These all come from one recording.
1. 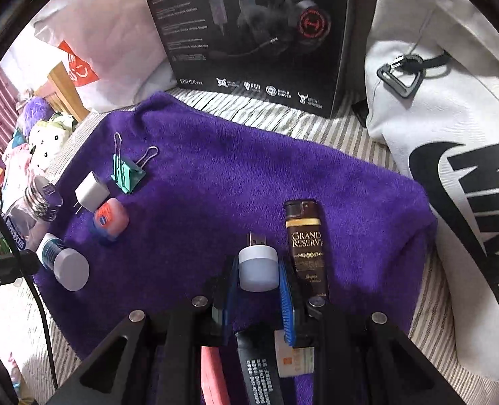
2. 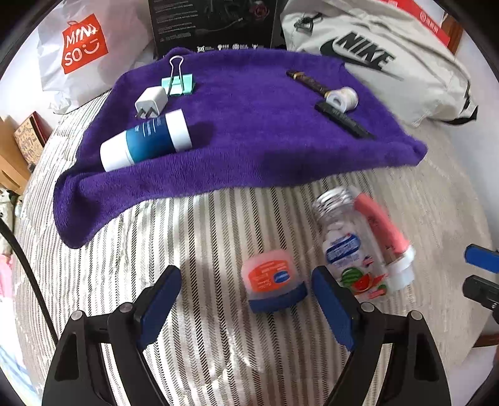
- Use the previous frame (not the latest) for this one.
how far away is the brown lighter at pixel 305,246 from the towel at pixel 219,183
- It's about 8.1 centimetres.
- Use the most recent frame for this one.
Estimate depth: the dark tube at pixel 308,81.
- Roughly 20.3 centimetres.
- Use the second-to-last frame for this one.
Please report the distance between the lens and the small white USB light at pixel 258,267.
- I'd say 10.7 centimetres.
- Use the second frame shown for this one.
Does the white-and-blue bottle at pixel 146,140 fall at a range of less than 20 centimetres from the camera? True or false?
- True.
